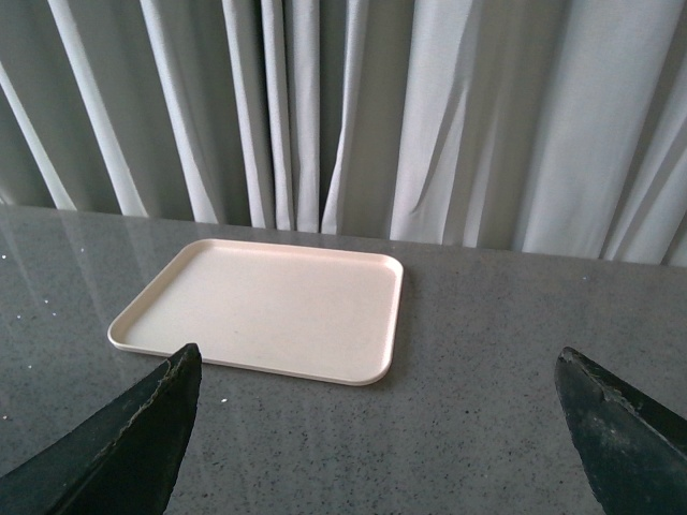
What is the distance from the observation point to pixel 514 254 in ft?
1.976

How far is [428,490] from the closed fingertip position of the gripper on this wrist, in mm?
267

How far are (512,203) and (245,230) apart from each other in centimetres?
39.8

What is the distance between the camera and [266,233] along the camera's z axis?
2.170 feet

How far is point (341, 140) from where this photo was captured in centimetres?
54.9

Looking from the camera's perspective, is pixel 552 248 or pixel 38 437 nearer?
pixel 38 437

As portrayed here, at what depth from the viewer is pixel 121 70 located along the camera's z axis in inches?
23.54

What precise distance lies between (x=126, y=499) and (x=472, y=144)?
524mm

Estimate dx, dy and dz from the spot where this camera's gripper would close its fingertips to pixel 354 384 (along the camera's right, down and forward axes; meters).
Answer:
(0.002, 0.092, 0.301)

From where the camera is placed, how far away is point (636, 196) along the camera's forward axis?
513 millimetres

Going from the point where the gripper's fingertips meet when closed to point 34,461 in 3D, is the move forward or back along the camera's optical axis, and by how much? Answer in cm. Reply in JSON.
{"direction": "back", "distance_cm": 3.7}

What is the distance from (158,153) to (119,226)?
0.135 m

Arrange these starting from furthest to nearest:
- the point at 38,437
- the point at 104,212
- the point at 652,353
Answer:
the point at 104,212 > the point at 652,353 > the point at 38,437

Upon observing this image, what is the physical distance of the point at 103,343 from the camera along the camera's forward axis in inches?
17.96

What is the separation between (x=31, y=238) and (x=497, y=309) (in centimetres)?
69.1

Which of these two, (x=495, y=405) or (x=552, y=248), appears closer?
(x=495, y=405)

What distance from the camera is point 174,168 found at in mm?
680

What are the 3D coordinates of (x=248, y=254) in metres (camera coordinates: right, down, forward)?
(-0.136, -0.011, 0.608)

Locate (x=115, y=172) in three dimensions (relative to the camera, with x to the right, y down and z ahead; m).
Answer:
(-0.362, -0.143, 0.672)

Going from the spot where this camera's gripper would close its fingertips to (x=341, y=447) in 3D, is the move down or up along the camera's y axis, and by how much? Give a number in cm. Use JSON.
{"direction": "down", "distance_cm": 12.9}

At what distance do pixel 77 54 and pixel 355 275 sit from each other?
0.473 meters

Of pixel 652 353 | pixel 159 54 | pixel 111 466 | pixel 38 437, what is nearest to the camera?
pixel 111 466

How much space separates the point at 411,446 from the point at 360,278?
0.247m

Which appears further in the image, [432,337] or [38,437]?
[432,337]

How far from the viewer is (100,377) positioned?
41.7cm

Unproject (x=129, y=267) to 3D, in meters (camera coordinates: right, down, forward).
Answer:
(-0.295, 0.007, 0.585)

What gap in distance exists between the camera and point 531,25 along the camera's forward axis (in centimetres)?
45.5
